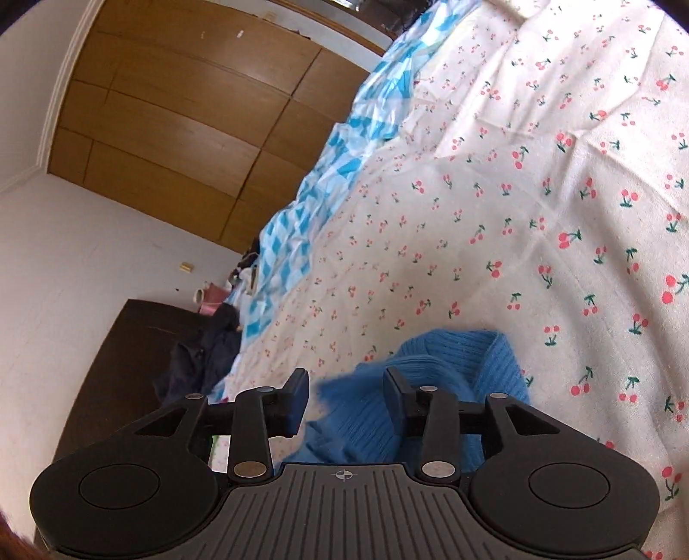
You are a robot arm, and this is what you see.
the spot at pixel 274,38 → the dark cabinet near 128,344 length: 1990 mm
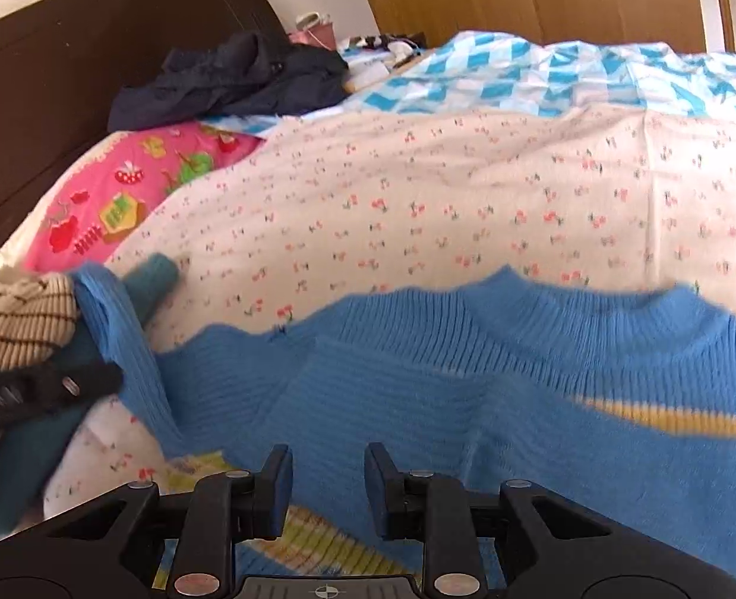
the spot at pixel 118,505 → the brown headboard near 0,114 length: 974 mm
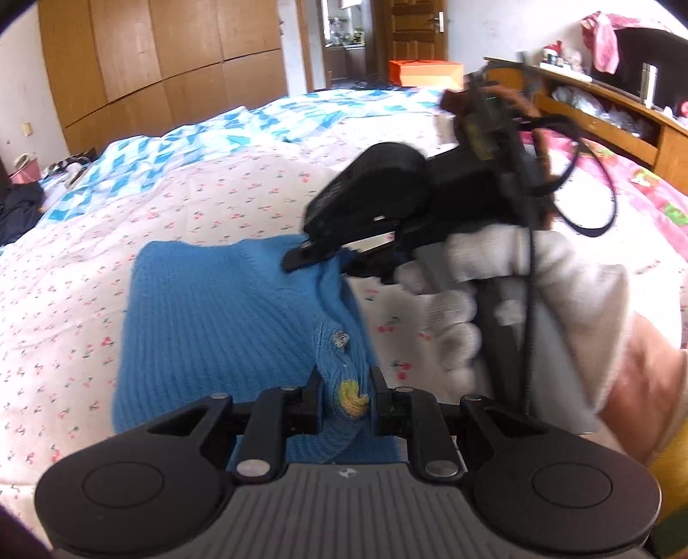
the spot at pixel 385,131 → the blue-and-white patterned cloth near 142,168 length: 601 mm
